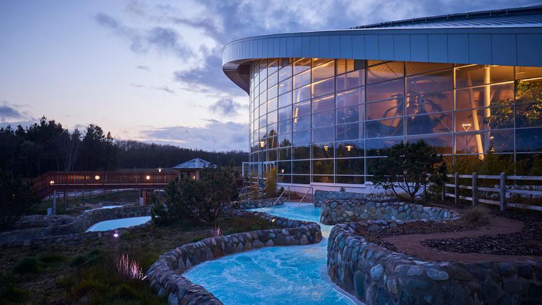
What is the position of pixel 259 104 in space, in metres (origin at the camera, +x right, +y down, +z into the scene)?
(-0.97, -4.10, 30.56)

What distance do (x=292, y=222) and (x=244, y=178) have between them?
1637 centimetres

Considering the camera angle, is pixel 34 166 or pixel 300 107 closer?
pixel 300 107

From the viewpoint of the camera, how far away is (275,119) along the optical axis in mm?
27594

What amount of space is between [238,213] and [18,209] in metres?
8.23

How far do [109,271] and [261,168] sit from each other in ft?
79.1

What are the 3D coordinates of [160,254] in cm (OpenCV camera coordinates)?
(-223, 207, 728)

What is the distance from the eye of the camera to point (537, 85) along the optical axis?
1472 cm

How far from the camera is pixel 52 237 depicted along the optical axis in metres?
10.2

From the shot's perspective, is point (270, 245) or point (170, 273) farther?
point (270, 245)

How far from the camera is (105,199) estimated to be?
109 feet

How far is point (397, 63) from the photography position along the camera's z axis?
63.4 feet

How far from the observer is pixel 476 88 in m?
16.5

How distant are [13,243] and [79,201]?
20032 millimetres

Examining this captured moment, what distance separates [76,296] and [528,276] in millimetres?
5801

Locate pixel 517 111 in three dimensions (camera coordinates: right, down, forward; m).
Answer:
(10.32, -1.72, 15.09)

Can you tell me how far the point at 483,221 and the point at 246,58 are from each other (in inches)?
909

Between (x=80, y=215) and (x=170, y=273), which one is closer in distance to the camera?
(x=170, y=273)

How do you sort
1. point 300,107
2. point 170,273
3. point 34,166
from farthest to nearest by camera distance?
1. point 34,166
2. point 300,107
3. point 170,273

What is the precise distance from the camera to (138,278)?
579 centimetres

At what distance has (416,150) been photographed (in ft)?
39.9

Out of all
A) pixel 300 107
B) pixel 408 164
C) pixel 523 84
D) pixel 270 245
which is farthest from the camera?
pixel 300 107

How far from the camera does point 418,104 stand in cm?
1834
